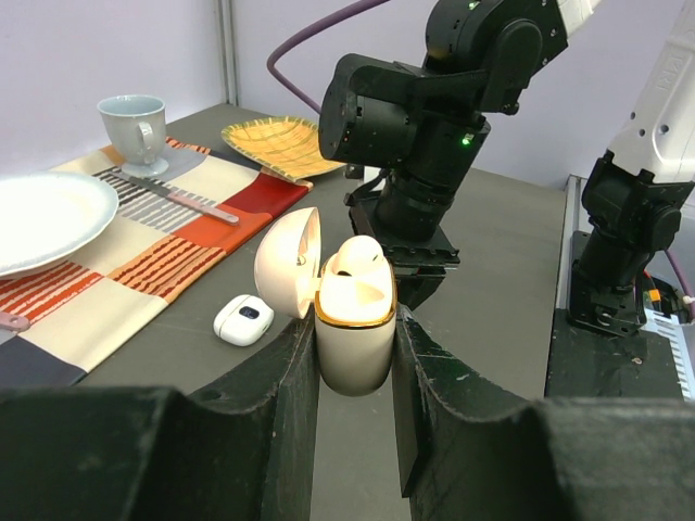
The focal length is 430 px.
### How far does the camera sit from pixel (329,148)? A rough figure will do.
29 cm.

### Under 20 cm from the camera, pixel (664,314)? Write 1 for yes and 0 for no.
0

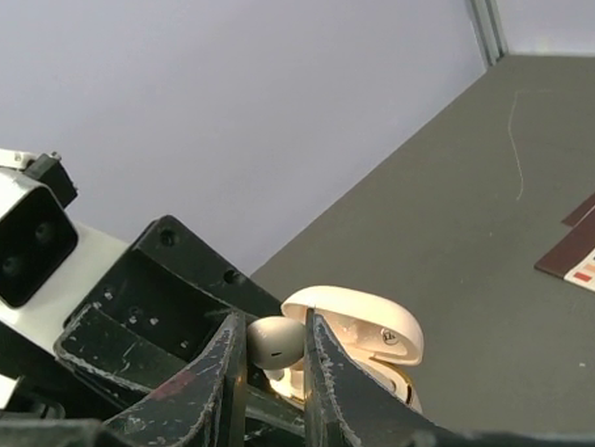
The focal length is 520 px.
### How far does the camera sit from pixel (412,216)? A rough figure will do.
63 cm.

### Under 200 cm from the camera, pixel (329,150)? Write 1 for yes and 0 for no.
1

